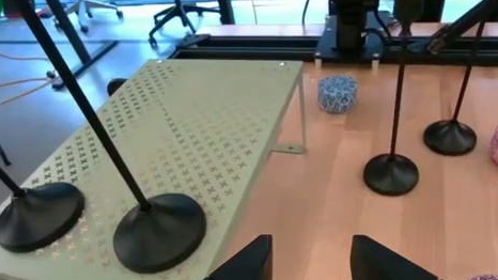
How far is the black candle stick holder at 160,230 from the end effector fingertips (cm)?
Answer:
Around 16.2 centimeters
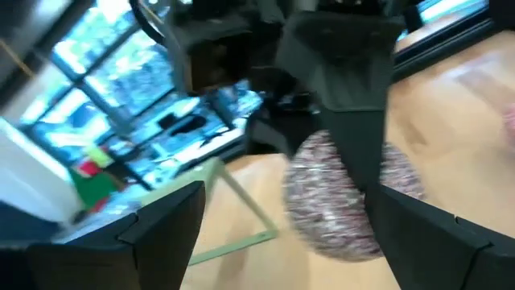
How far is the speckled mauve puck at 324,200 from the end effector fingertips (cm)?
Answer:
Around 1.7 centimeters
